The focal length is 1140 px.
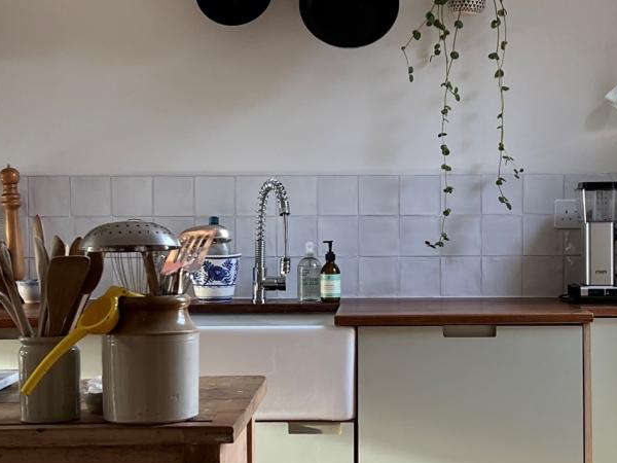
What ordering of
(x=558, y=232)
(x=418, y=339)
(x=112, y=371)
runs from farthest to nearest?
(x=558, y=232)
(x=418, y=339)
(x=112, y=371)

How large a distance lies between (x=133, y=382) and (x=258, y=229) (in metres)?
2.16

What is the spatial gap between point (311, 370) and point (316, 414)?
0.12 m

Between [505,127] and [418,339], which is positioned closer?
[418,339]

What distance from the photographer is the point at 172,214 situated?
3.84 m

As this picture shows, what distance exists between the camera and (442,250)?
3.79m

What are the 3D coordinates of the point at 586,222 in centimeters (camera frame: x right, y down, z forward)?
(87, -3, 351)

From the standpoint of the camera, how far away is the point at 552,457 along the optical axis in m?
3.11

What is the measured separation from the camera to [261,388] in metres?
2.00

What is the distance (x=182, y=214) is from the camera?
3.83 metres

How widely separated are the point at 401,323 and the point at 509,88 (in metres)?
1.04

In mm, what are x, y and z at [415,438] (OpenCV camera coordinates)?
(300, 579, 3147)

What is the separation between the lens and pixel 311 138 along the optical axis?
3.81 meters

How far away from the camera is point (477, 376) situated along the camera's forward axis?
3.14 metres

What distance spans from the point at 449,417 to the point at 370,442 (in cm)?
23

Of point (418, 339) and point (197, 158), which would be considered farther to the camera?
point (197, 158)

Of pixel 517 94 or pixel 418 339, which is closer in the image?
pixel 418 339

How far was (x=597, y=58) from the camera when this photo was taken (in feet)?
12.3

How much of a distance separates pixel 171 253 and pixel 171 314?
11 cm

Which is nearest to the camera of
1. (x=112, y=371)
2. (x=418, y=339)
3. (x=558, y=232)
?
(x=112, y=371)

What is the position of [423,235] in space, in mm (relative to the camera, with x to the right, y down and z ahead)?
(385, 12, 3790)

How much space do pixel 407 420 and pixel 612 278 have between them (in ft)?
2.75

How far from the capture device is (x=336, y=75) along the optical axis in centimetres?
380
